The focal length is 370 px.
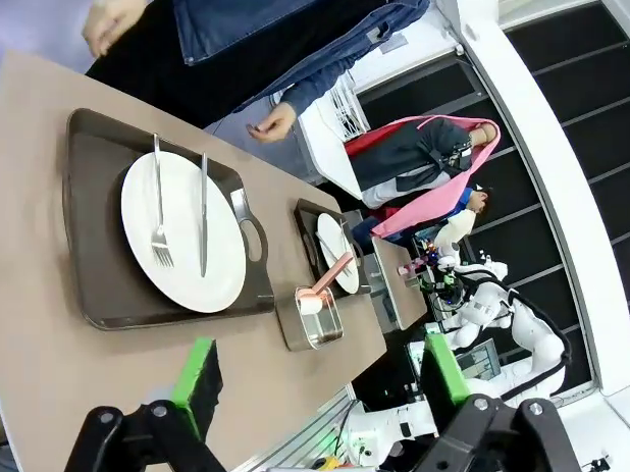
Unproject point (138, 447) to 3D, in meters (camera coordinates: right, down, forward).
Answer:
(-0.052, 0.062, 0.088)

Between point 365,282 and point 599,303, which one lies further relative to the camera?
point 599,303

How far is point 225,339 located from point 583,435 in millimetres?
4168

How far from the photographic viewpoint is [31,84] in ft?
1.147

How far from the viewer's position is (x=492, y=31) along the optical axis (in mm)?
4368

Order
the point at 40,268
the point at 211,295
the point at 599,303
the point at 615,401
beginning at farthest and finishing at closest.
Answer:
1. the point at 599,303
2. the point at 615,401
3. the point at 211,295
4. the point at 40,268

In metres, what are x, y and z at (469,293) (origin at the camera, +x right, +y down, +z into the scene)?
(0.578, 0.212, 1.294)

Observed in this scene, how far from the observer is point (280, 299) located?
73.5 cm

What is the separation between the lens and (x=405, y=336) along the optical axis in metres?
2.118

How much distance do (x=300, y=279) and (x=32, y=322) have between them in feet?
2.037

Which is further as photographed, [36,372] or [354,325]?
[354,325]

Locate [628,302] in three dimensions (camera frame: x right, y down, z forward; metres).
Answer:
(3.872, 0.799, 3.336)

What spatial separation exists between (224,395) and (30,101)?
48.1 cm

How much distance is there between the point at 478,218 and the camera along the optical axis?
461.0cm

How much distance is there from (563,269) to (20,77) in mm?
5161

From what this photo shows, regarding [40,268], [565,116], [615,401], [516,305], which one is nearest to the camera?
[40,268]

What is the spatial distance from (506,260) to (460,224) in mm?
1869

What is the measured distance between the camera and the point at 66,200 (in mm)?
363

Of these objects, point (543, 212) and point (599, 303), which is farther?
point (543, 212)

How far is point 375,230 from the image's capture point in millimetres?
2302

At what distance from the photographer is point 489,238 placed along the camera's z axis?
4.527m

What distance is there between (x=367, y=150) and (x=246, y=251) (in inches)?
64.31

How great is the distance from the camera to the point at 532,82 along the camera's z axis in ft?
13.469
